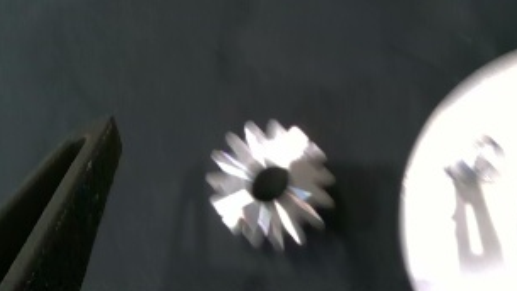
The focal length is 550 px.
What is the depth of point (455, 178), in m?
0.20
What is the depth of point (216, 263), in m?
0.21
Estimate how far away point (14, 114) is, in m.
0.22
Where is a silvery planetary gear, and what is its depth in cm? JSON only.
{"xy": [272, 180], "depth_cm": 19.1}
